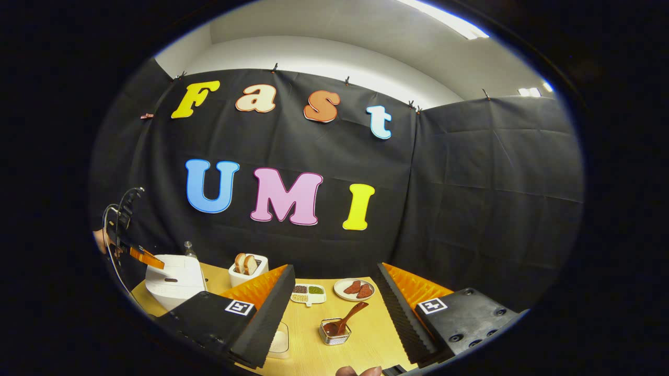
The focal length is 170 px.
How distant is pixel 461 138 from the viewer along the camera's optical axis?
0.74m

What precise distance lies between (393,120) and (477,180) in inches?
28.71

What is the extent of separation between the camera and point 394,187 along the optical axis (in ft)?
3.35

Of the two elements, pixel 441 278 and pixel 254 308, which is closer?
pixel 254 308

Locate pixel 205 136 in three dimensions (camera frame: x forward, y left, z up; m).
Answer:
(0.669, 0.714, 0.350)

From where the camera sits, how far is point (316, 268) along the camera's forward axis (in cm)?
88.3

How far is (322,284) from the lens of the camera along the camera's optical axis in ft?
2.33

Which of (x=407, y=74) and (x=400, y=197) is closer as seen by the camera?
(x=400, y=197)

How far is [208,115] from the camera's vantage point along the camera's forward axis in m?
0.65

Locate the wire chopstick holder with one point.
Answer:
(335, 333)

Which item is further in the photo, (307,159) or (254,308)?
(307,159)

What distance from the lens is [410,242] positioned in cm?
95.2

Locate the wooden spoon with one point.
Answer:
(351, 314)

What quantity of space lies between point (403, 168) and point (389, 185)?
7.34 inches

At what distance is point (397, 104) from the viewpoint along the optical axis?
1080mm

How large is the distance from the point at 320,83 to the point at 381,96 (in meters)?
0.47

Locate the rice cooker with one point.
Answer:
[172,279]

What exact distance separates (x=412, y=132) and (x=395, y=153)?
0.29m

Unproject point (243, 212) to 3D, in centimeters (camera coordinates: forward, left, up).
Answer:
(77.4, 47.3, -12.4)

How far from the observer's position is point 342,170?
0.91 m
